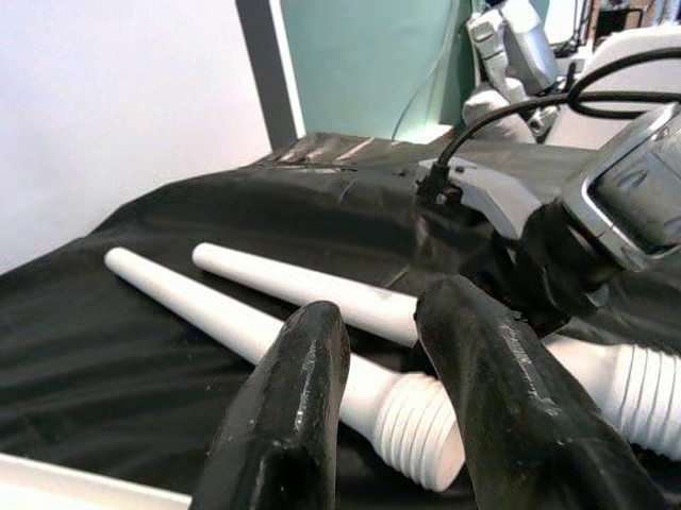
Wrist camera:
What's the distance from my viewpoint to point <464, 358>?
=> 79 mm
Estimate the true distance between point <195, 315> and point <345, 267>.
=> 149 mm
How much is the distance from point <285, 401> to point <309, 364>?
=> 8 mm
